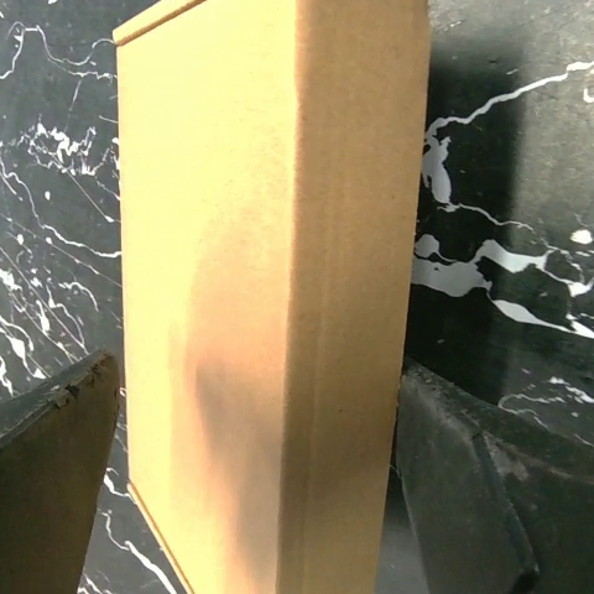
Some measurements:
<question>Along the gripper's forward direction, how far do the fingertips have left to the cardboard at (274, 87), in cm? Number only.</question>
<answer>2.2</answer>
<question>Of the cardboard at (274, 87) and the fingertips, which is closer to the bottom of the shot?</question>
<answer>the fingertips</answer>
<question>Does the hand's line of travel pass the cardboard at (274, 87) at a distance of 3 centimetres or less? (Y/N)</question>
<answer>N</answer>
